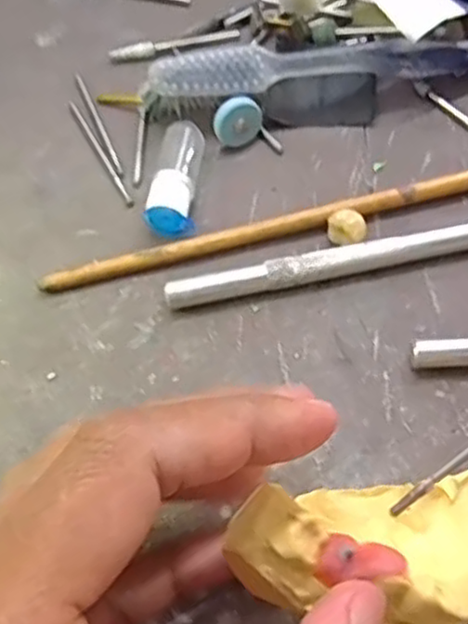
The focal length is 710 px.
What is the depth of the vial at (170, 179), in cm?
21.1
